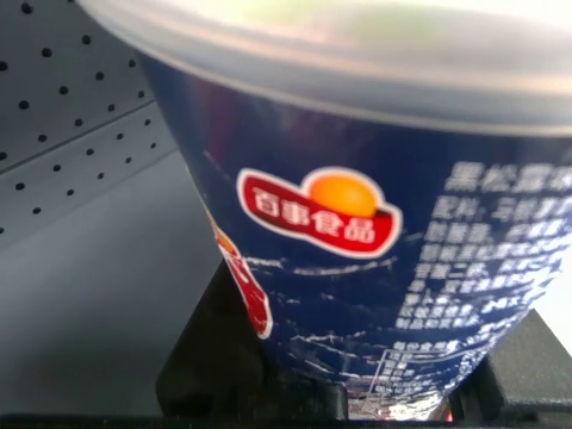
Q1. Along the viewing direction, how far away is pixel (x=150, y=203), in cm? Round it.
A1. Around 36 cm

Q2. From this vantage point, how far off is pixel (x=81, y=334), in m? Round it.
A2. Around 0.34 m

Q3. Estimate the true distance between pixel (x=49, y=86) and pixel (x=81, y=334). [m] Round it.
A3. Around 0.21 m

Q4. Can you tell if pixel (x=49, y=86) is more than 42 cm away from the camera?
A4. No

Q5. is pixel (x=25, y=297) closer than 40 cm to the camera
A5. Yes

